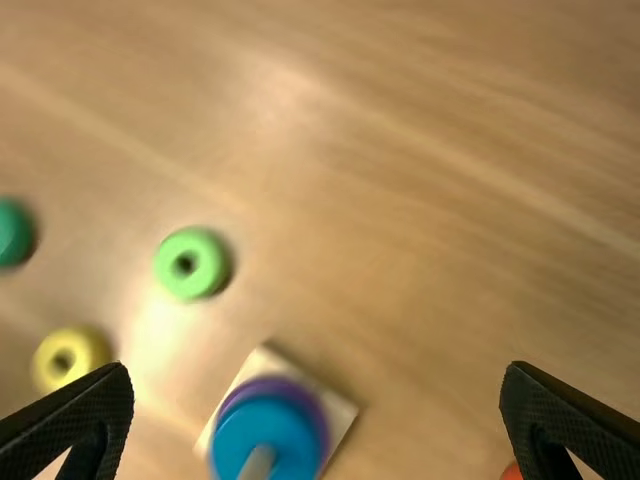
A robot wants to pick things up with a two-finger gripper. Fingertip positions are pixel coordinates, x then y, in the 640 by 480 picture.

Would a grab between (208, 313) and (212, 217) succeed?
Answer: Yes

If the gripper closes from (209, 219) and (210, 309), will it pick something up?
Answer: Yes

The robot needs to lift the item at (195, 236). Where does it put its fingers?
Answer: [[193, 311], [196, 218]]

